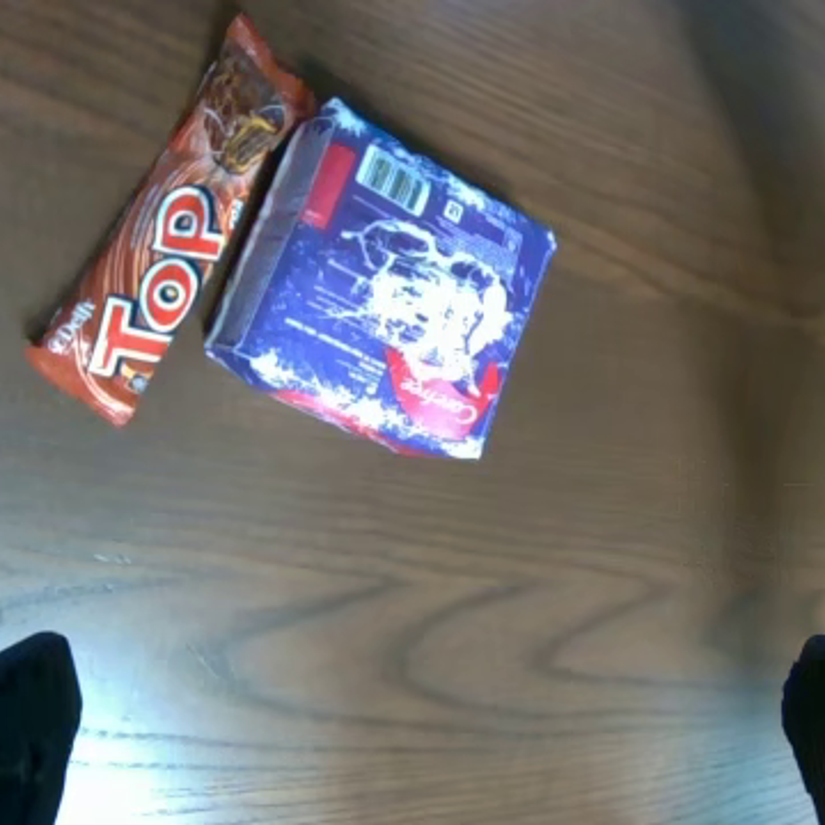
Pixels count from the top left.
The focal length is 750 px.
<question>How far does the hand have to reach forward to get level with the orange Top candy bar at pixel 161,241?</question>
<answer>Approx. 24.3 cm.</answer>
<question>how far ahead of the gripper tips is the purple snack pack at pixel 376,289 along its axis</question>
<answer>Approx. 23.6 cm.</answer>
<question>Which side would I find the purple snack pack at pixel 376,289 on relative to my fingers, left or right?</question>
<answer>Left.</answer>
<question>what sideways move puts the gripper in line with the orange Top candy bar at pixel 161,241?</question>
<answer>Left 11.4 cm.</answer>
